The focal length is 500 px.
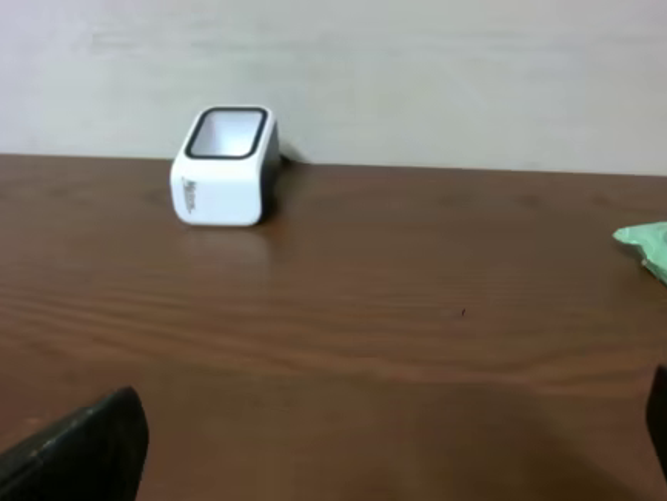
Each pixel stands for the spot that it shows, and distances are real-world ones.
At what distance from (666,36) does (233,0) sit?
17.84 inches

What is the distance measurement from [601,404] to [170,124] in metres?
0.560

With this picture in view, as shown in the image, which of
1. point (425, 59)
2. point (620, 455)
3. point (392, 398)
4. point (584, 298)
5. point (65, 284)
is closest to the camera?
point (620, 455)

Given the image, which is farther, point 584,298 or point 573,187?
point 573,187

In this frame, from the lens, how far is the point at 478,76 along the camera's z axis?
0.529m

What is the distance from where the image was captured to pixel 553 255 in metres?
0.427

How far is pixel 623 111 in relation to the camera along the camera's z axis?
0.516 metres

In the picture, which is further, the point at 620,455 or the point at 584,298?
the point at 584,298

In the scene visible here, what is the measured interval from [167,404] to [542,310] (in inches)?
10.58

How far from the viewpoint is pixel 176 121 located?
2.075 ft

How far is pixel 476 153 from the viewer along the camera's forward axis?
1.890ft

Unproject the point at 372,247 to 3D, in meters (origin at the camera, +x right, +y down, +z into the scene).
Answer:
(0.037, -0.003, 0.459)

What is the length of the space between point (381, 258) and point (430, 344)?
114 mm

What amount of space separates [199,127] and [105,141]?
22.1 cm

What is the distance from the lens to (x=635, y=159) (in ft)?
1.774

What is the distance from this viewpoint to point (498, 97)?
53.7 cm

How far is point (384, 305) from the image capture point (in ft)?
1.266

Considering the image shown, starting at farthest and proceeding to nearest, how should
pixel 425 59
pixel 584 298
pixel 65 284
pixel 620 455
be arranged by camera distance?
pixel 425 59, pixel 65 284, pixel 584 298, pixel 620 455

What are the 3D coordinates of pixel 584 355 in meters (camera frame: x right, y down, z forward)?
(0.171, 0.071, 0.325)

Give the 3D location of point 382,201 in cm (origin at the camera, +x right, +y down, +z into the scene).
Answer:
(5.4, -5.3, 53.3)

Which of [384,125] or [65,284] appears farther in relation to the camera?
[384,125]

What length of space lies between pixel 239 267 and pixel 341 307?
0.107 m

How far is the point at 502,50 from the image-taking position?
0.510m
